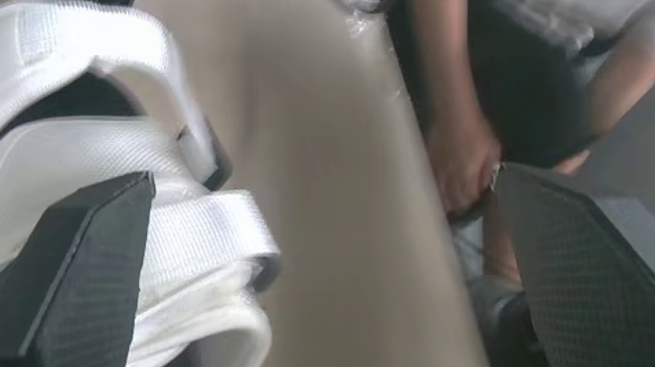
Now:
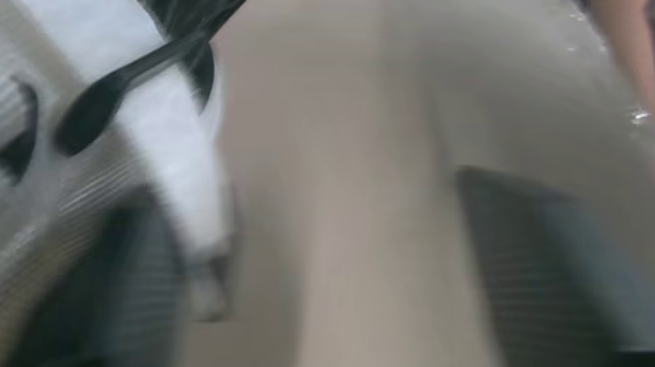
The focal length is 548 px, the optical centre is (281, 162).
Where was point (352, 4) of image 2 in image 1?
[194, 7]
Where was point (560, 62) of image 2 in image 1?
[339, 48]
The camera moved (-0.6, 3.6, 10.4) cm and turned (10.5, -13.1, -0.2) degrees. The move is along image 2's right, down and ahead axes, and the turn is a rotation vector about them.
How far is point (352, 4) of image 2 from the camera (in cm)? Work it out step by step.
Match in image 1: (194, 7)
Lens distortion: small
Without the rotation = (194, 7) rotated by (-10.5, 13.1, 0.2) degrees = (322, 112)
Parallax in y = 112 - 4 = 108 px
Pixels from centre = 112 - 162 = -50 px
Depth = (focal length × move down - pixels from centre × move ahead) / parallax = (548 × 3.6 - (-50) × 10.4) / 108 = (1972.8 - (-520)) / 108 = 2492.8 / 108 = 23.1 cm
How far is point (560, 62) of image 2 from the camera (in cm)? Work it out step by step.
Match in image 1: (339, 48)
Lens distortion: small
Without the rotation = (339, 48) rotated by (-10.5, 13.1, 0.2) degrees = (469, 148)
Parallax in x = 469 - 560 = -91 px
Pixels from centre = 469 - 281 = 188 px
Depth = (focal length × move right - pixels from centre × move ahead) / parallax = (548 × (-0.6) - 188 × 10.4) / (-91) = (-328.8 - 1955.2) / (-91) = -2284 / (-91) = 25.1 cm
